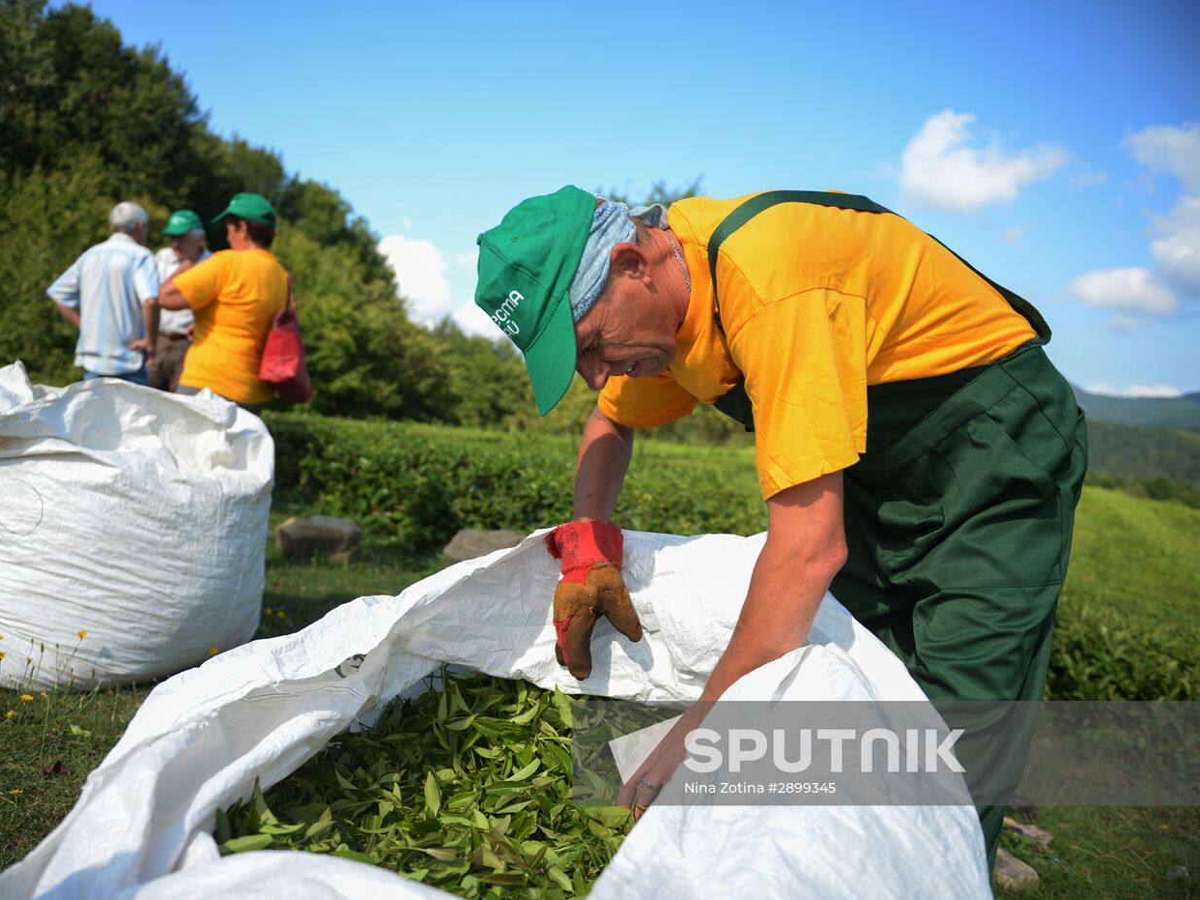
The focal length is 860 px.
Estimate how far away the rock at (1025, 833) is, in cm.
307.4
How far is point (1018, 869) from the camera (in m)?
2.709
